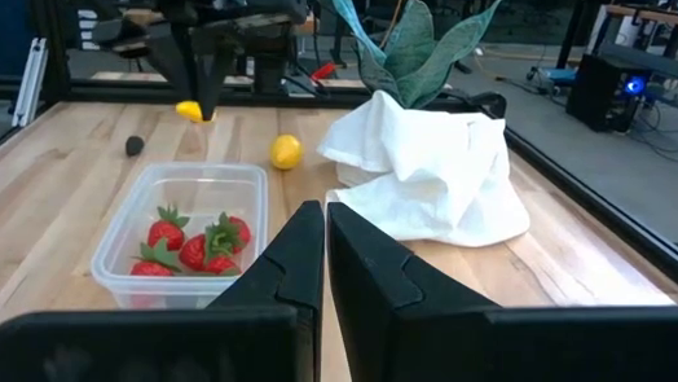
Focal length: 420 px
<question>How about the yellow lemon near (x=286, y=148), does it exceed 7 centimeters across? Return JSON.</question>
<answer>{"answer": false}</answer>
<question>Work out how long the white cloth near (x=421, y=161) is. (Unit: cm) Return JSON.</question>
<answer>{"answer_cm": 21.2}</answer>
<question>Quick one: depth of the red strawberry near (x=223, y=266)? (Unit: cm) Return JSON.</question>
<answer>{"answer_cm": 32.8}</answer>
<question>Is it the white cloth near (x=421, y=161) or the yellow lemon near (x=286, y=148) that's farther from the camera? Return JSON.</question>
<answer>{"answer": "yellow lemon"}</answer>
